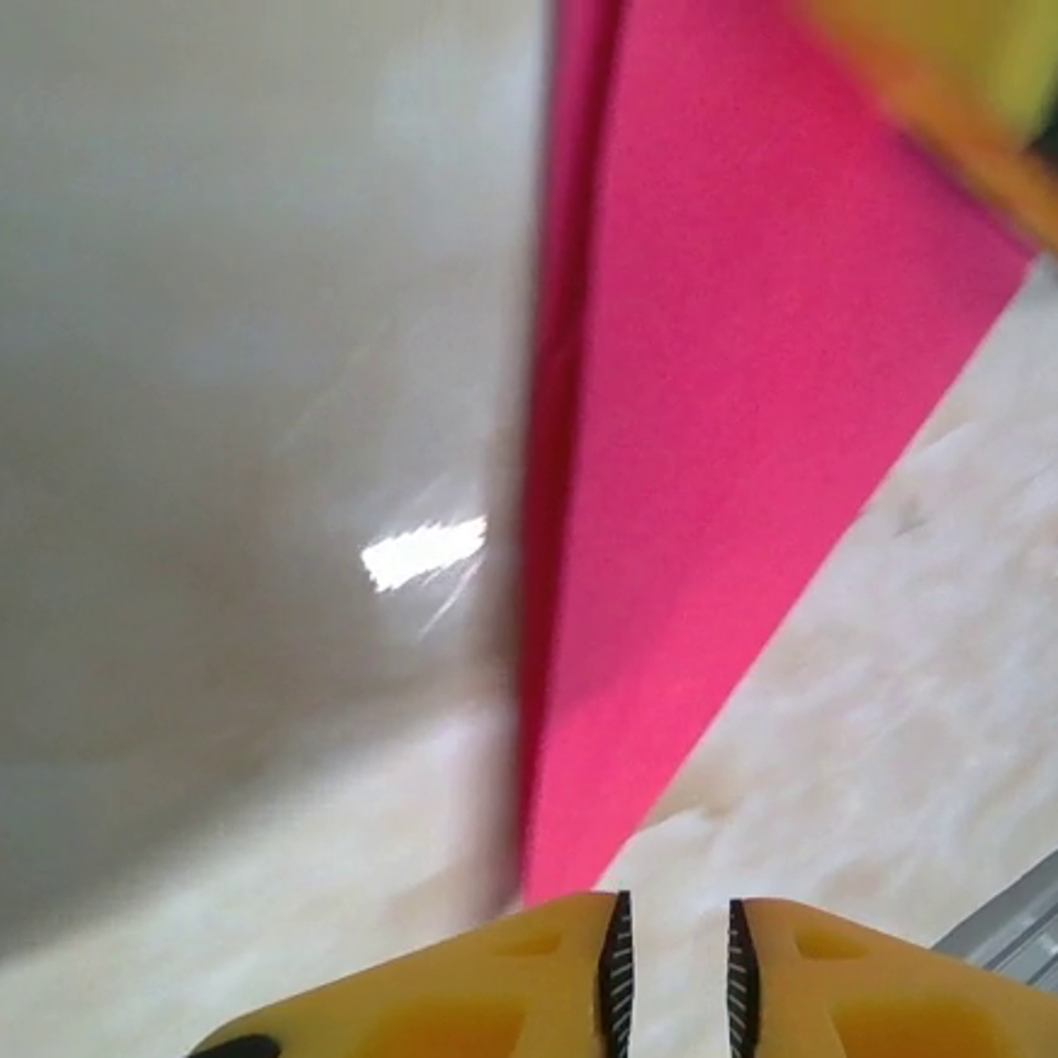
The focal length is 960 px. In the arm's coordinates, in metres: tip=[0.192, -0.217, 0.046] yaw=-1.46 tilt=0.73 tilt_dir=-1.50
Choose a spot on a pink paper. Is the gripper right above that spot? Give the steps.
Pink paper: pixel (796, 285)
Going straight down, the gripper lands at: (482, 763)
Error right in the image ≈ 0.050 m
Error up in the image ≈ 0.052 m
Image right, in the arm's axes = (cos(yaw), sin(yaw)) = (cos(-1.46), sin(-1.46)) = (0.111, -0.994)
Image up, in the arm's axes = (-sin(yaw), cos(yaw)) = (0.994, 0.111)
Move = error right × image right + error up × image up = 0.050 × (0.111, -0.994) + 0.052 × (0.994, 0.111) = (0.057, -0.044) m
New position = tip + move = (0.192, -0.217) + (0.057, -0.044) = (0.249, -0.261) m
Length of the move = √(0.057² + (-0.044)²) = 0.072 m
Lined up (within 0.02 m)? 0.072 ≥ 0.02, so no
